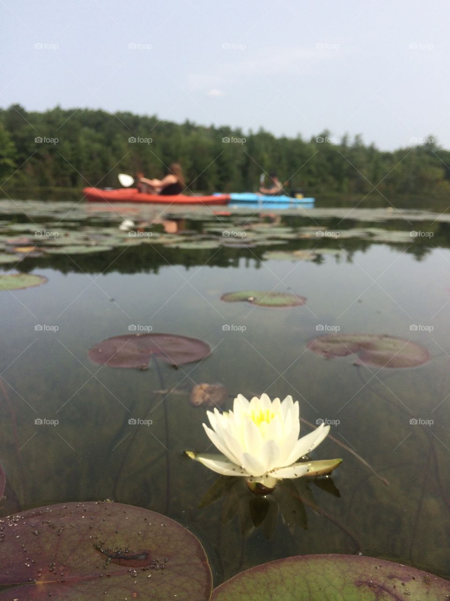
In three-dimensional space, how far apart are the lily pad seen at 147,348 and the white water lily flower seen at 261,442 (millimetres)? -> 294 millimetres
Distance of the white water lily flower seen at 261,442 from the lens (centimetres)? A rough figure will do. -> 43 centimetres
